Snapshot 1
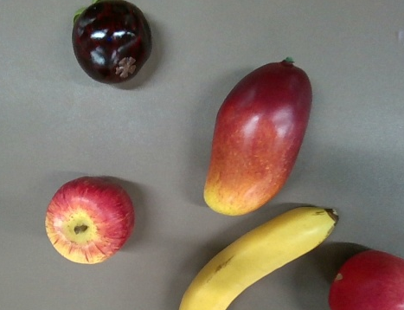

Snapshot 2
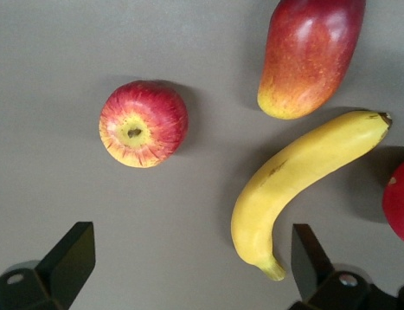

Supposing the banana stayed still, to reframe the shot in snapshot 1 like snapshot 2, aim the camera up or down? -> down
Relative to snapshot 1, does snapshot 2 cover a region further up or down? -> down
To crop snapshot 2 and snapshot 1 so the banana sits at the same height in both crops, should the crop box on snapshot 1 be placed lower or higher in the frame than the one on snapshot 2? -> lower
